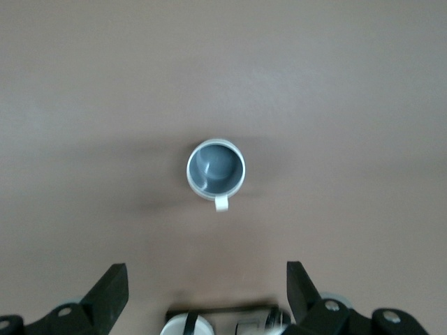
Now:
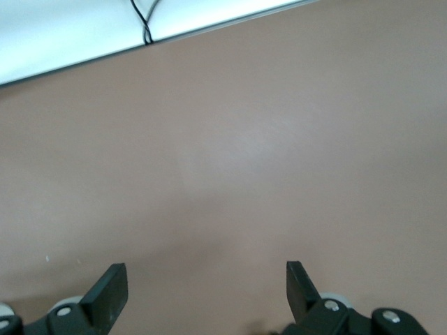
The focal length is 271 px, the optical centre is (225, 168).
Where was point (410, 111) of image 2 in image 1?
[423, 98]
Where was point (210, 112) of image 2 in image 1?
[175, 45]
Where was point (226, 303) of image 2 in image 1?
[156, 269]
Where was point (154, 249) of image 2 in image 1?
[85, 197]
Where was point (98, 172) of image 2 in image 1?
[25, 93]
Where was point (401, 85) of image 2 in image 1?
[424, 62]
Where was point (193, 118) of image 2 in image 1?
[152, 49]
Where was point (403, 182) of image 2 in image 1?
[386, 181]
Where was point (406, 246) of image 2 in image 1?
[367, 250]
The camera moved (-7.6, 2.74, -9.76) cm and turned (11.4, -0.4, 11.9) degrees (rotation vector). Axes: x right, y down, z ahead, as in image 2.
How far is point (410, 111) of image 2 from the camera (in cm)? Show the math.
Match in image 1: (423, 98)
Lens distortion: small
Corrected for the turn = (423, 98) rotated by (-11.4, 0.4, -11.9) degrees = (405, 115)
Parallax in x = 405 - 410 = -5 px, too small to triangulate
Estimated depth ≈ 56.5 cm
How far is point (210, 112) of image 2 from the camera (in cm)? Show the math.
Match in image 1: (175, 45)
Lens distortion: small
Corrected for the turn = (175, 45) rotated by (-11.4, 0.4, -11.9) degrees = (163, 117)
Parallax in x = 163 - 210 = -47 px
Pixels from centre = 163 - 225 = -62 px
Depth = (focal length × move right - pixels from centre × move ahead) / parallax = (271 × (-7.6) - (-62) × (-9.76)) / (-47) = (-2059.6 - 605.12) / (-47) = -2664.72 / (-47) = 56.7 cm
